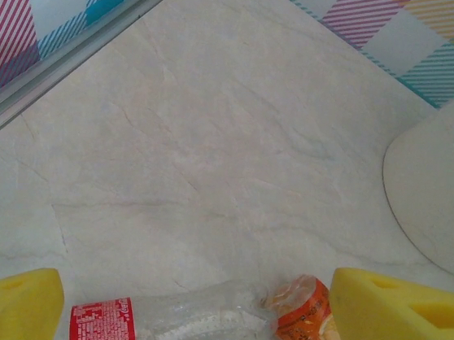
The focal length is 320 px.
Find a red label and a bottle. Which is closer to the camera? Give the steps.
Red label: pixel (102, 326), depth ≈ 22.9 cm
Bottle: pixel (217, 321), depth ≈ 26.6 cm
Depths: 22.9 < 26.6
Closer: red label
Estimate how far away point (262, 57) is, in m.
0.47
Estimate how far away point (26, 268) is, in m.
0.28
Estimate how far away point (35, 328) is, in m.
0.08
